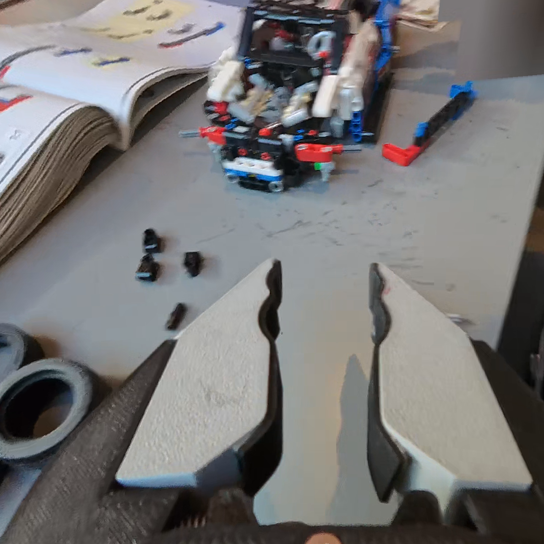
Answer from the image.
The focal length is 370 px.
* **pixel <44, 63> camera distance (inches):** 12.8
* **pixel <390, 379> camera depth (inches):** 3.1
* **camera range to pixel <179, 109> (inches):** 13.2
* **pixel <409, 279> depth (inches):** 8.1
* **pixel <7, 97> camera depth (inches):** 10.7
